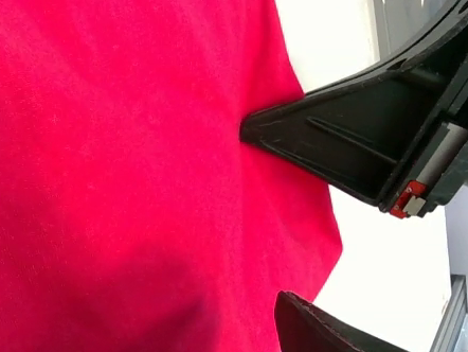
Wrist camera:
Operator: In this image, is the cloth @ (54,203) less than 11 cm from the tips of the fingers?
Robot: yes
